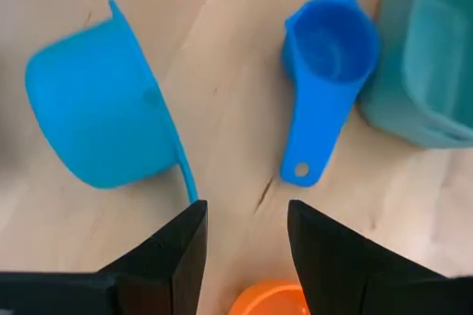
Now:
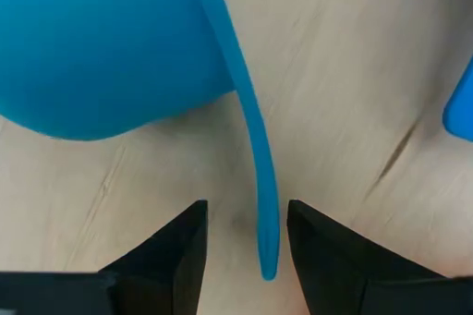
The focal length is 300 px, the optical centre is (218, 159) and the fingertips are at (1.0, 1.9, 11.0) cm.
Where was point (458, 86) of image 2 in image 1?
[284, 155]
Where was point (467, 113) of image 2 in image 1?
[289, 170]
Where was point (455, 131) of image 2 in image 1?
[285, 179]
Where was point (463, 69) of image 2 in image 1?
[284, 146]
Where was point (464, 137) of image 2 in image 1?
[289, 182]
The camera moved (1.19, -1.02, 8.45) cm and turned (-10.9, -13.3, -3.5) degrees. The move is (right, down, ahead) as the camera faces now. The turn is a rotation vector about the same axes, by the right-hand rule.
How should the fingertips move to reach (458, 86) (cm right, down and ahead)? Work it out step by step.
In image 1: (284, 155)
Lens distortion: small
Without the rotation = (284, 155) rotated by (10.9, 13.3, 3.5) degrees = (367, 101)
Shift in x = 367 − 458 = -91 px
Pixels from centre = 367 − 218 = 149 px
Depth = (focal length × move right − pixels from centre × move ahead) ÷ shift = (300 × 1.19 − 149 × 8.45) ÷ (-91) = (357 − 1259.05) ÷ (-91) = -902.05 ÷ (-91) = 9.9 cm
Right of the camera = (x − centre x) × depth ÷ focal length = (458 − 218) × 9.9 ÷ 300 = 7.9 cm
Down from the camera = (y − centre y) × depth ÷ focal length = (86 − 159) × 9.9 ÷ 300 = -2.4 cm
From the fingertips = (right, down, depth) − fingertips = (7.9, -2.4, 9.9) − (1.0, 1.9, 11.0) = (6.9, -4.3, -1.1) cm
Between the fingers? no
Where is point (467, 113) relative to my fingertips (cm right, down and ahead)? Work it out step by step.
In image 1: (289, 170)
Lens distortion: small
Without the rotation = (289, 170) rotated by (10.9, 13.3, 3.5) degrees = (371, 118)
Shift in x = 371 − 467 = -96 px
Pixels from centre = 371 − 218 = 153 px
Depth = (focal length × move right − pixels from centre × move ahead) ÷ shift = (300 × 1.19 − 153 × 8.45) ÷ (-96) = (357 − 1292.85) ÷ (-96) = -935.85 ÷ (-96) = 9.7 cm
Right of the camera = (x − centre x) × depth ÷ focal length = (467 − 218) × 9.7 ÷ 300 = 8.1 cm
Down from the camera = (y − centre y) × depth ÷ focal length = (113 − 159) × 9.7 ÷ 300 = -1.5 cm
From the fingertips = (right, down, depth) − fingertips = (8.1, -1.5, 9.7) − (1.0, 1.9, 11.0) = (7.1, -3.4, -1.3) cm
Between the fingers? no
